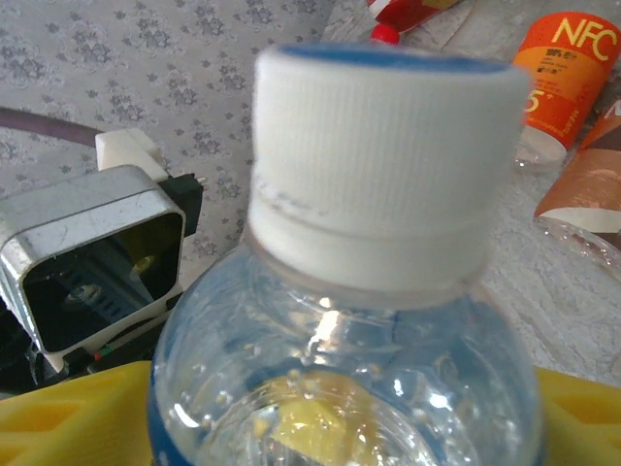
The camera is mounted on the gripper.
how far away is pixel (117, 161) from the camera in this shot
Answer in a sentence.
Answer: Pixel (117, 161) lies at roughly 0.12 metres from the camera.
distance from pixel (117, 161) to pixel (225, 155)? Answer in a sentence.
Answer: Between pixel (117, 161) and pixel (225, 155), the distance is 0.56 metres.
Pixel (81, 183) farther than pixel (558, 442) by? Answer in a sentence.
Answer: The range offset of pixel (81, 183) beyond pixel (558, 442) is 0.04 metres.
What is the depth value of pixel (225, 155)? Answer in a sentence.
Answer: The depth of pixel (225, 155) is 0.66 metres.
